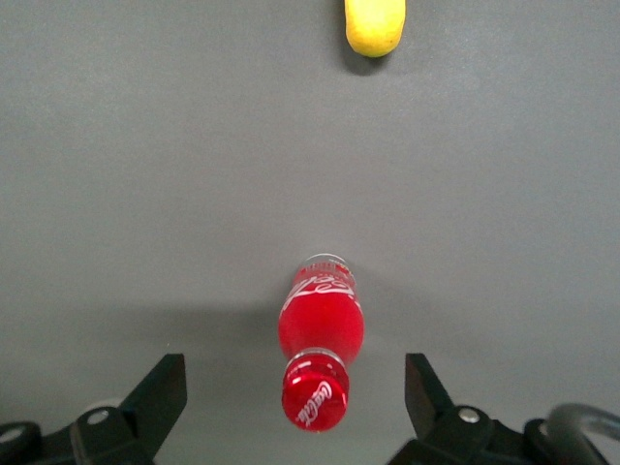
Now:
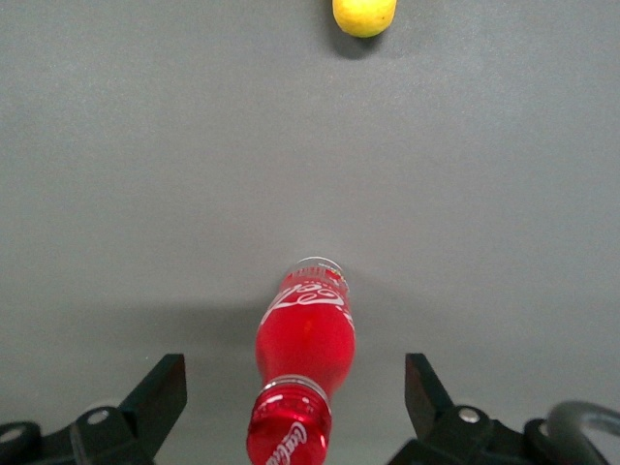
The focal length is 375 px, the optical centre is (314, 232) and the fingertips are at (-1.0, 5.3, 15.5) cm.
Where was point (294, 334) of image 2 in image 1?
[314, 316]
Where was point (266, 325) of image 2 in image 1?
[288, 310]
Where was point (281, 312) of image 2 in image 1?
[301, 299]
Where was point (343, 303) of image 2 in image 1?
[353, 293]
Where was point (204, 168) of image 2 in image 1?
[225, 171]
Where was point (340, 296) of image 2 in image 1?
[350, 288]
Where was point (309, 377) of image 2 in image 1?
[330, 349]
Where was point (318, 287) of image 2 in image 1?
[331, 279]
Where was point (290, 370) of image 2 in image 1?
[314, 344]
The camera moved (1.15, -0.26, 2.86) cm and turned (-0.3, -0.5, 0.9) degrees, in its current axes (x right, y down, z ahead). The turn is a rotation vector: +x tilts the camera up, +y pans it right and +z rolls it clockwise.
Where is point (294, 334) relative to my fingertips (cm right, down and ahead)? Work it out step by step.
Same point in image 1: (314, 316)
Lens distortion: small
Corrected for the turn = (314, 316) rotated by (0.3, 0.5, -0.9) degrees = (319, 314)
Parallax in x = 319 − 294 = 25 px
Pixels from centre = 319 − 314 = 5 px
Depth = (focal length × move right − pixels from centre × move ahead) / parallax = (375 × 1.15 − 5 × 2.86) / 25 = (431.25 − 14.3) / 25 = 416.95 / 25 = 16.7 cm
Right of the camera = (x − centre x) × depth / focal length = (294 − 314) × 16.7 / 375 = -0.9 cm
Down from the camera = (y − centre y) × depth / focal length = (334 − 232) × 16.7 / 375 = 4.5 cm
From the fingertips = (right, down, depth) − fingertips = (-0.9, 4.5, 16.7) − (-1.0, 5.3, 15.5) = (0.1, -0.8, 1.2) cm
Between the fingers? maybe
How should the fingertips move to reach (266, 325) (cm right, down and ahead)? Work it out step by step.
Same point in image 1: (288, 310)
Lens distortion: small
Corrected for the turn = (288, 310) rotated by (0.3, 0.5, -0.9) degrees = (293, 308)
Parallax in x = 293 − 266 = 27 px
Pixels from centre = 293 − 314 = -21 px
Depth = (focal length × move right − pixels from centre × move ahead) / parallax = (375 × 1.15 − (-21) × 2.86) / 27 = (431.25 − (-60.06)) / 27 = 491.31 / 27 = 18.2 cm
Right of the camera = (x − centre x) × depth / focal length = (266 − 314) × 18.2 / 375 = -2.3 cm
Down from the camera = (y − centre y) × depth / focal length = (325 − 232) × 18.2 / 375 = 4.5 cm
From the fingertips = (right, down, depth) − fingertips = (-2.3, 4.5, 18.2) − (-1.0, 5.3, 15.5) = (-1.3, -0.8, 2.7) cm
Between the fingers? no
